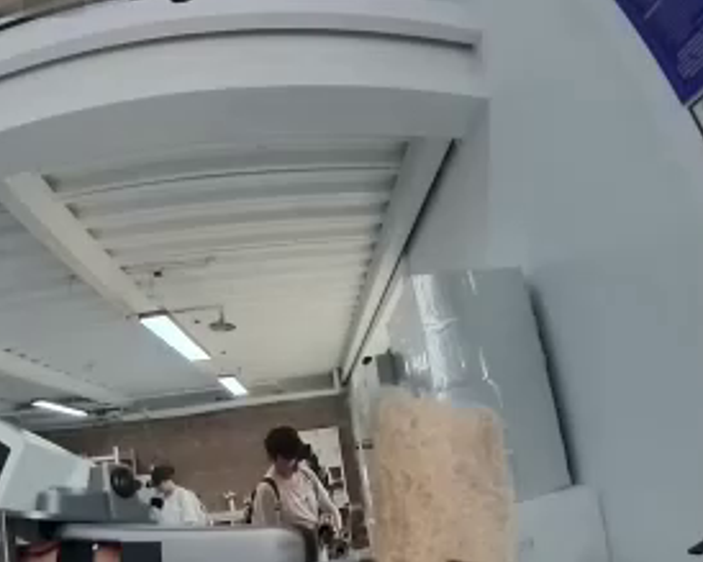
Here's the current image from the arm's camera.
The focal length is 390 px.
Any idea how far pixel (522, 432) is from pixel (381, 263) in centimeters? -> 199cm
How far away from the viewer does pixel (483, 363) sit in centimeters? -> 101cm
Please give distance of pixel (483, 363) from pixel (660, 296). Use centimeters. -> 49cm
Please estimate how far pixel (419, 257) lies from pixel (209, 175). Use centimeters. -> 127cm
Can you tell how far pixel (660, 296) is from the camera in centimeters? -> 67cm
From this vantage point, how far off is pixel (522, 432) in centimeters? -> 93cm
